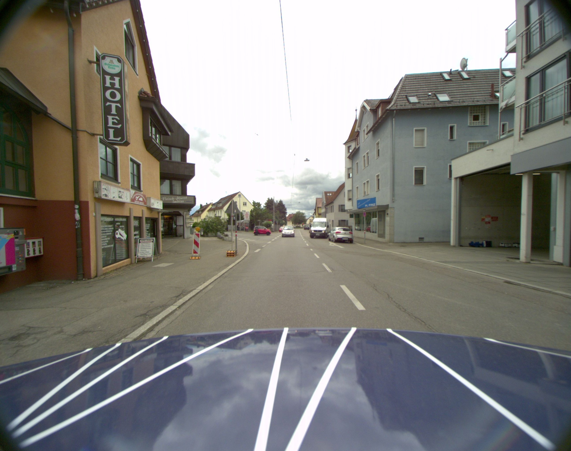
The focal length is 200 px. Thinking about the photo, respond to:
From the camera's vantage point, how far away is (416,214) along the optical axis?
16.2 metres

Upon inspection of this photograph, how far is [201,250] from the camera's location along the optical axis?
12.1 m

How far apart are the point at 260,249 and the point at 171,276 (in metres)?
8.20

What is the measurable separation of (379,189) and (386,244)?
5.52m

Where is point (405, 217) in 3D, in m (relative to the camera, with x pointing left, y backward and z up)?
(-9.64, -16.33, 0.81)

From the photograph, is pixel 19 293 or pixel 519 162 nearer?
pixel 19 293

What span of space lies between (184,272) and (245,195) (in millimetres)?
60217

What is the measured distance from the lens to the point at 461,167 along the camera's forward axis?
41.3 feet

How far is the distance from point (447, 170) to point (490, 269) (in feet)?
38.0

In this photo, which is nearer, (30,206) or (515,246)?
(30,206)

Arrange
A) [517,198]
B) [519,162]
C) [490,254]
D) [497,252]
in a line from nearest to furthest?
[519,162], [490,254], [497,252], [517,198]

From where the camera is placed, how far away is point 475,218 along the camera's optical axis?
13.1 metres

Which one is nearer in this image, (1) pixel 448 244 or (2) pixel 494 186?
(2) pixel 494 186

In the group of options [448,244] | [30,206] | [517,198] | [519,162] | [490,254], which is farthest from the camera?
[448,244]

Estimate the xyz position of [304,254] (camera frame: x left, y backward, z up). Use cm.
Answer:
(-104, -1155, -155)

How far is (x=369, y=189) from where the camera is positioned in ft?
71.9

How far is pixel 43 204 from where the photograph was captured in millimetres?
5515

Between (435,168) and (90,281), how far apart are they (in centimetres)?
2138

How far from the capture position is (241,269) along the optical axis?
8016 mm

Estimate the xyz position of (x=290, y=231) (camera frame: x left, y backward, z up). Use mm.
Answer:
(-558, -27752, -510)

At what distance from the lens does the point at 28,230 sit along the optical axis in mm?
5372

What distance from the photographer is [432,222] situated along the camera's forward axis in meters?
16.2

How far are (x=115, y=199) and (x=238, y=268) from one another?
194 inches
